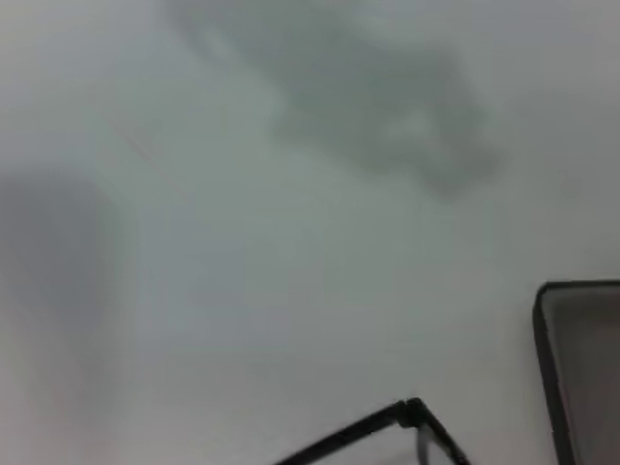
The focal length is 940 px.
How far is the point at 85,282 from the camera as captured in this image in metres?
0.410

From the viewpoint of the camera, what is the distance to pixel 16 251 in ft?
1.377

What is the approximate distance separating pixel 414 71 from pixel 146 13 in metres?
0.143

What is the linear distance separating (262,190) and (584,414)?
0.550 ft

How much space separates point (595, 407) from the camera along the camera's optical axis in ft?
1.157

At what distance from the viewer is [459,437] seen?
1.197ft

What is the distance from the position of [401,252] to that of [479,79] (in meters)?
0.103

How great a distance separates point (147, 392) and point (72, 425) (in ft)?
0.103

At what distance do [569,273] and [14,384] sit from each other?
0.762ft

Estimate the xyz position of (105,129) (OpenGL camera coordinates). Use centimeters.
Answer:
(-9.8, 4.9, -45.2)

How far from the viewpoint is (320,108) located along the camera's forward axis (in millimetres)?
449

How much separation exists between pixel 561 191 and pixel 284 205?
122 millimetres

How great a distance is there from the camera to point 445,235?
0.410m

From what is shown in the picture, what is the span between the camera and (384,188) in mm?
424

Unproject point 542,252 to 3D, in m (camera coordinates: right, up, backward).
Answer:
(0.098, -0.009, -0.402)

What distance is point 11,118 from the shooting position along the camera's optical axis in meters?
0.459

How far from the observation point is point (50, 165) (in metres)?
0.443

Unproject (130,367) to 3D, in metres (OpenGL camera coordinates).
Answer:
(-0.073, -0.055, -0.389)
